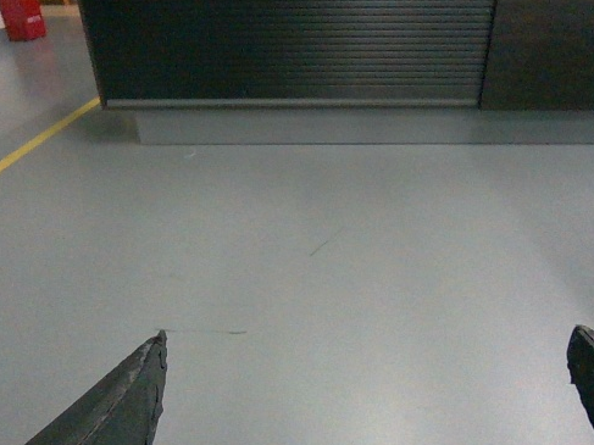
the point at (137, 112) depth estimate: 176cm
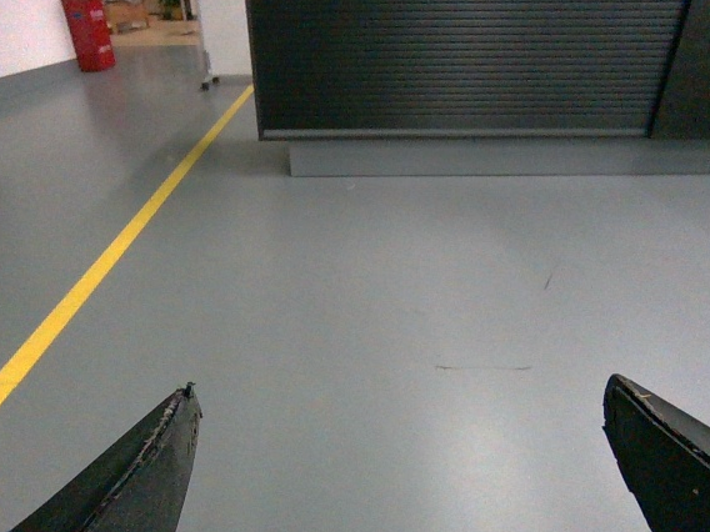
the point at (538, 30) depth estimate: 151cm
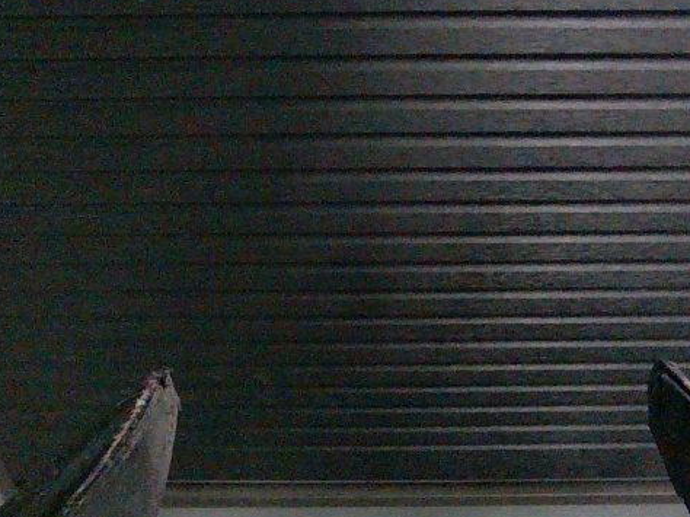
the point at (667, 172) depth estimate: 35cm
